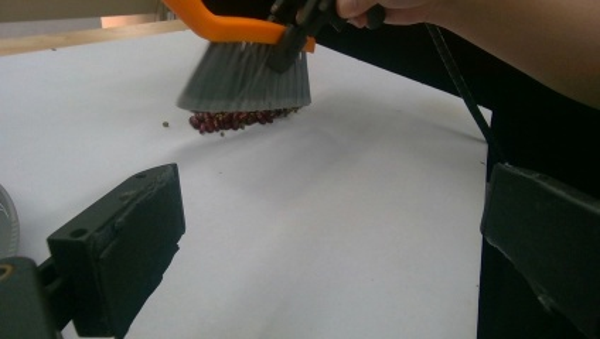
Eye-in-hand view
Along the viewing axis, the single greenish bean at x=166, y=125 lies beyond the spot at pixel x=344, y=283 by 0.094 m.
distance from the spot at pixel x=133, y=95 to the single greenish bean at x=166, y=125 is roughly 0.066 m
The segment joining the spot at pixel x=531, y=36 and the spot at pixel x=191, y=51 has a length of 0.413 m.
